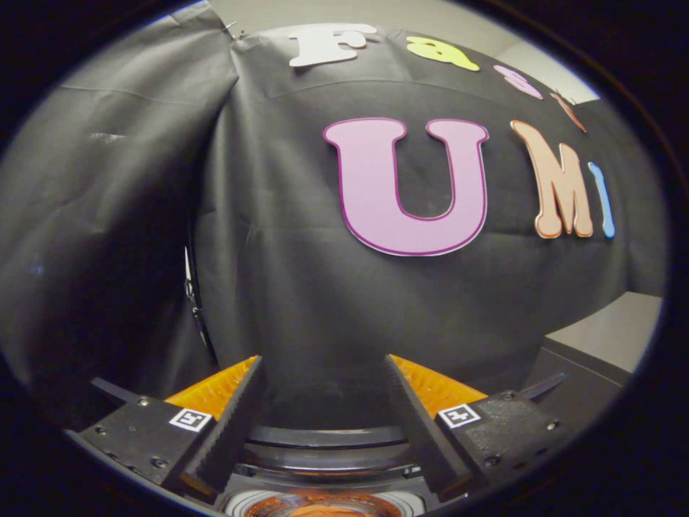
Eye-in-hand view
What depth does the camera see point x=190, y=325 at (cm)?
30.2 cm
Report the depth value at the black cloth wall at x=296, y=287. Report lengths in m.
0.394 m
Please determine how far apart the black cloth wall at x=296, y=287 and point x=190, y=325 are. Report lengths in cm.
19.6 cm
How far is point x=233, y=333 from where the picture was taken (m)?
0.310 m
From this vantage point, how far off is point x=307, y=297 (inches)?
15.6 in
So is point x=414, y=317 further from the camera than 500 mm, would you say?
no
